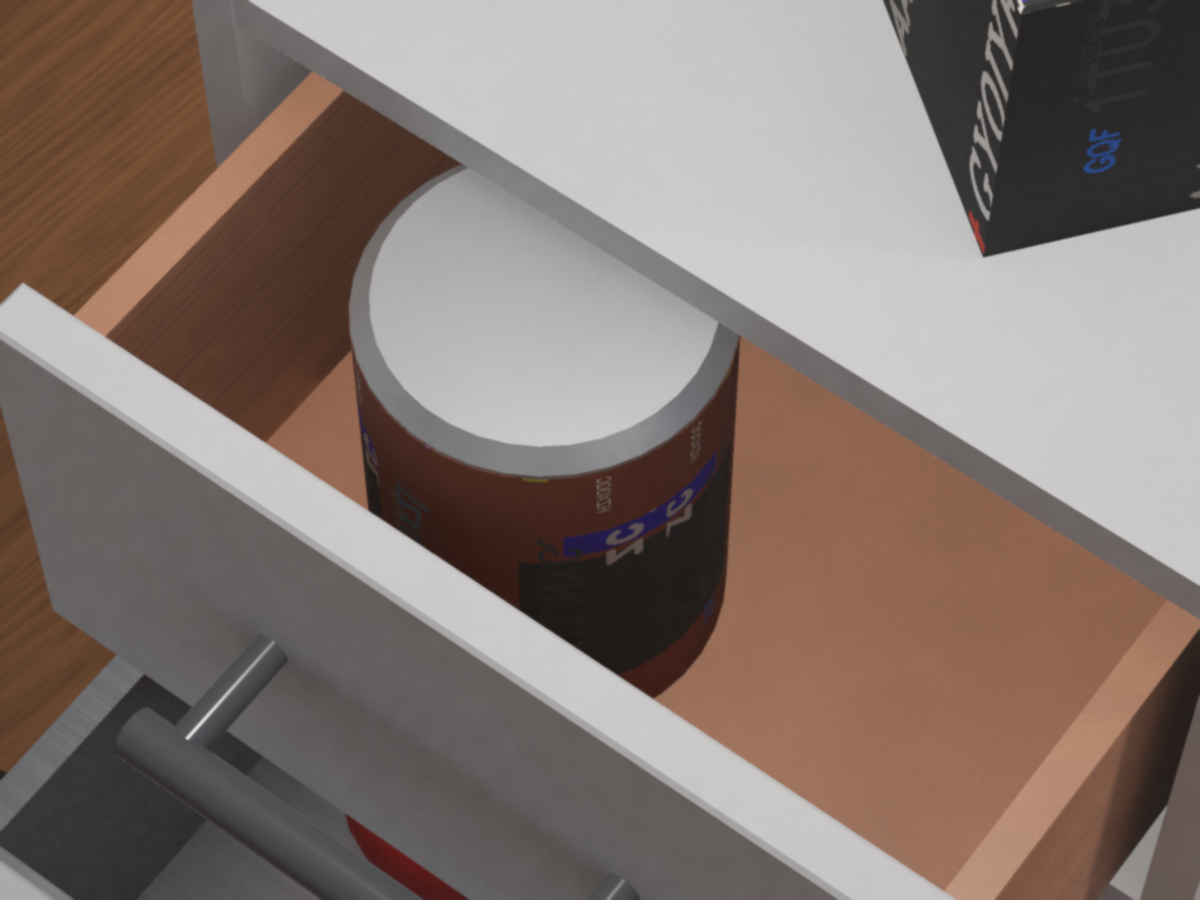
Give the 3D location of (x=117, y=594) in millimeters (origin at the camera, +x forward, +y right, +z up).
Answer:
(770, -98, -29)

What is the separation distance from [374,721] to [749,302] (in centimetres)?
11.2

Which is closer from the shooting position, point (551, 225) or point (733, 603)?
point (551, 225)

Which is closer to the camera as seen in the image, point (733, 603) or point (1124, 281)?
point (1124, 281)

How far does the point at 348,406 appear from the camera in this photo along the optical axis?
32.61 inches

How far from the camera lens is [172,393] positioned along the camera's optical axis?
0.699 m

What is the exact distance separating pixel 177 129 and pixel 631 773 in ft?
2.374

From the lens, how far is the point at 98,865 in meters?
0.873

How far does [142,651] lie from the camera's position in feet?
2.578

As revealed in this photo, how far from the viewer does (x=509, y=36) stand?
726 mm

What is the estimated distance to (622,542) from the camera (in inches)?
28.46

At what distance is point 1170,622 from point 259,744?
0.196 metres

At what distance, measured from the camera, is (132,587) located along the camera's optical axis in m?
0.761

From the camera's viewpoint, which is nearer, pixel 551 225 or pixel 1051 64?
pixel 1051 64

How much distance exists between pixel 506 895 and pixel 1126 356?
16.8cm

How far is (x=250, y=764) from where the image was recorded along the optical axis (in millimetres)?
921

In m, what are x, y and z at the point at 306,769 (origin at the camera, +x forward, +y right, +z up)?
(0.774, -0.060, -0.065)

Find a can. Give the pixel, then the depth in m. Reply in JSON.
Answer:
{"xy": [547, 423], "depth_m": 0.697}
